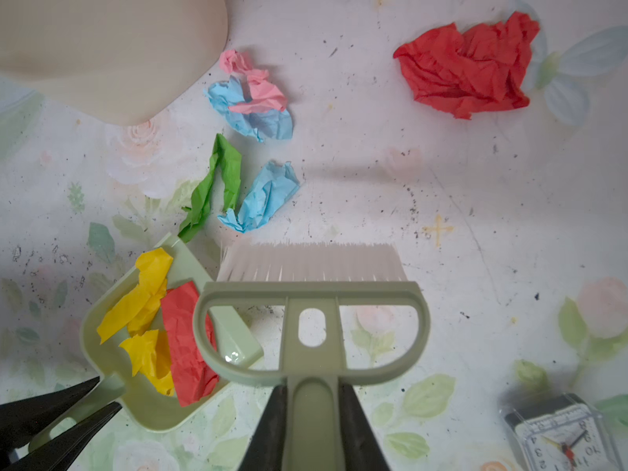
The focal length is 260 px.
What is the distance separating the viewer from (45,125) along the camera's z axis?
1.055 ft

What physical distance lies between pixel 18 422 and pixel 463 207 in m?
0.38

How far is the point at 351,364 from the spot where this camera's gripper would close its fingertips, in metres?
0.17

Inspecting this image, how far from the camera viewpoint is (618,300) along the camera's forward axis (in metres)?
0.21

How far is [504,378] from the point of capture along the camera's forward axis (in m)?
0.22

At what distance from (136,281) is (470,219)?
298mm

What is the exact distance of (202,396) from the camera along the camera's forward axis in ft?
0.70

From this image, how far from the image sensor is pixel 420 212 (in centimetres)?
24.4

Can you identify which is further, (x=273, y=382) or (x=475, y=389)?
(x=475, y=389)

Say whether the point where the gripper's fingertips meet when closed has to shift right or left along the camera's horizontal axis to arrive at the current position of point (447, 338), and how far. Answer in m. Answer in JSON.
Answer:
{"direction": "right", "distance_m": 0.120}

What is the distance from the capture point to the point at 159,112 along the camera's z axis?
296 millimetres

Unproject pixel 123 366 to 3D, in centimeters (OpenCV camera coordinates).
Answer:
(-17.1, 10.9, 22.9)

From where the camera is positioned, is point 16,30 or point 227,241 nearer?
point 16,30

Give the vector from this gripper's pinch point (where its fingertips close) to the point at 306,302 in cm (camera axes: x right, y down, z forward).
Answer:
(-0.2, -3.0, 1.2)

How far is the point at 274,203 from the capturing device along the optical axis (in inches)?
10.04

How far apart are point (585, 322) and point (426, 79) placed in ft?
0.77

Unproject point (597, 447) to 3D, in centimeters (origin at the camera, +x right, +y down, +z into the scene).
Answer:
(20.6, 14.4, 18.6)

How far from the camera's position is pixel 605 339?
0.21m

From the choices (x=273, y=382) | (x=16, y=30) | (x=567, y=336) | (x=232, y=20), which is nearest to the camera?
(x=273, y=382)

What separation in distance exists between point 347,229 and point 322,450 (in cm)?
20.1

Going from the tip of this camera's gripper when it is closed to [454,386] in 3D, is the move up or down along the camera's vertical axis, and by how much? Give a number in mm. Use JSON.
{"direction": "down", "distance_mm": 70}

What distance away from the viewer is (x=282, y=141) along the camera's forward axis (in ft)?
0.89

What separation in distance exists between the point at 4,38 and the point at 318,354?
0.27m

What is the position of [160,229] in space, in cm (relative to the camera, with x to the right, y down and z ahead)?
(-16.8, -0.5, 28.7)

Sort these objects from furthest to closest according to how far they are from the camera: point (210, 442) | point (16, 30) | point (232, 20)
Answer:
point (232, 20) > point (210, 442) > point (16, 30)

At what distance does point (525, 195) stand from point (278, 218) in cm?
22.2

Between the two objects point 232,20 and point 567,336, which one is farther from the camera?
point 232,20
